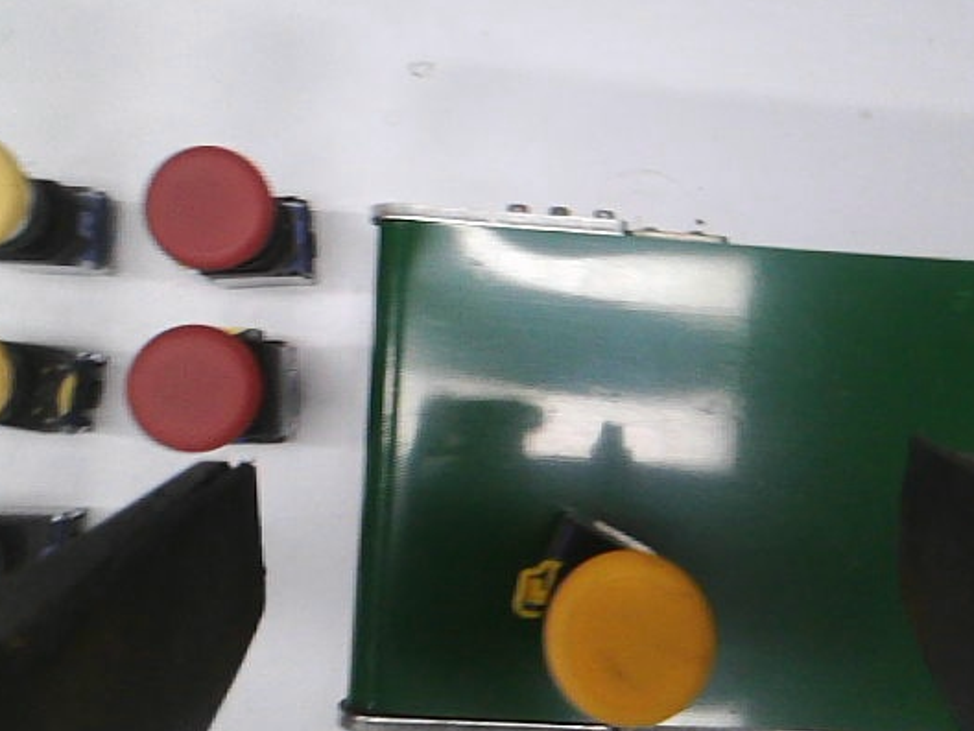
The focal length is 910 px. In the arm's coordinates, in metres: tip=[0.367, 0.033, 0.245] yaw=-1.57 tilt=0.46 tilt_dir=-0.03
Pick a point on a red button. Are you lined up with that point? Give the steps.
Red button: at (194, 384)
Spot straight below the gripper: (554, 471)
Gap right in the picture ≈ -0.105 m
Gap up in the picture ≈ 0.023 m
Picture right, in the arm's axes = (cos(yaw), sin(yaw)) = (cos(-1.57), sin(-1.57)) = (0.001, -1.000)
Picture up, in the arm's axes = (-sin(yaw), cos(yaw)) = (1.000, 0.001)
Move = gap right · picture right + gap up · picture up = -0.105 · (0.001, -1.000) + 0.023 · (1.000, 0.001) = (0.023, 0.105) m
New position = tip + move = (0.367, 0.033) + (0.023, 0.105) = (0.390, 0.138) m
Distance to move = √(0.023² + 0.105²) = 0.107 m
Lined up (within 0.02 m)? 0.107 ≥ 0.02, so no
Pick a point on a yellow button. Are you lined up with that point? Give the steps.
Yellow button: at (628, 621)
Spot straight below the gripper: (554, 471)
Gap right in the picture ≈ 0.016 m
Gap up in the picture ≈ -0.027 m
Picture right, in the arm's axes = (cos(yaw), sin(yaw)) = (cos(-1.57), sin(-1.57)) = (0.001, -1.000)
Picture up, in the arm's axes = (-sin(yaw), cos(yaw)) = (1.000, 0.001)
Move = gap right · picture right + gap up · picture up = 0.016 · (0.001, -1.000) + (-0.027) · (1.000, 0.001) = (-0.027, -0.016) m
New position = tip + move = (0.367, 0.033) + (-0.027, -0.016) = (0.340, 0.017) m
Distance to move = √((-0.027)² + (-0.016)²) = 0.031 m
Lined up (within 0.02 m)? 0.031 ≥ 0.02, so no
